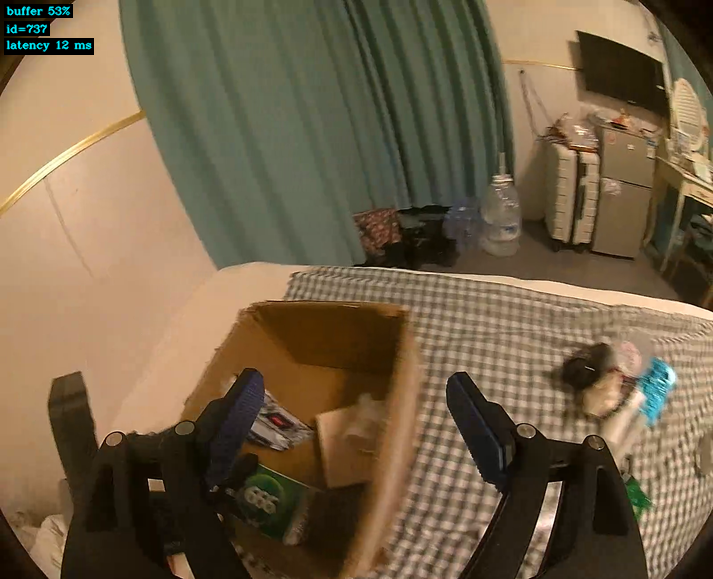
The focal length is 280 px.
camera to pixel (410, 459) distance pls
approximately 28.0 centimetres
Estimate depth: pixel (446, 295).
approximately 43.5 centimetres
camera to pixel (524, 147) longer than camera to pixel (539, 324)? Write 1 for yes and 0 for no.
1
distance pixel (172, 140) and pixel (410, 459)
approximately 94.3 centimetres
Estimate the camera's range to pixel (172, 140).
approximately 57.6 centimetres
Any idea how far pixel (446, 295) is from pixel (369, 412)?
approximately 23.2 centimetres
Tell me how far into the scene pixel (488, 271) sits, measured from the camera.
approximately 134.6 centimetres
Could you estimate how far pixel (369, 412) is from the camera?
approximately 30.8 centimetres
